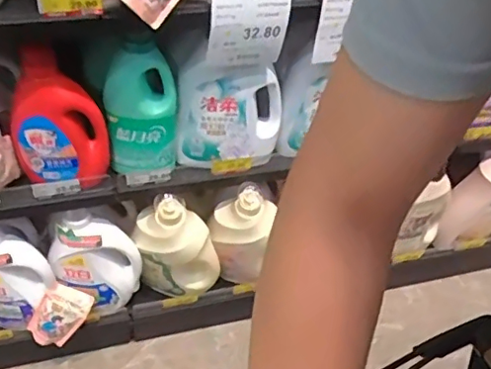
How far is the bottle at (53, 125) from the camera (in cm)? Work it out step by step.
Edges: (47, 46), (47, 183)
Real size ≈ 25.7 cm
Apparent size = 183 − 46 = 137 px
Focal length ≈ 560 px
Distance = focal length × real size ÷ apparent size = 560 × 25.7 ÷ 137 = 105.1 cm
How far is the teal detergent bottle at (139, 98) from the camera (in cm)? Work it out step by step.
Edges: (131, 39), (146, 173)
Real size ≈ 26.3 cm
Apparent size = √((146 − 131)² + (173 − 39)²) = 135 px
Distance = focal length × real size ÷ apparent size = 560 × 26.3 ÷ 135 = 109.1 cm
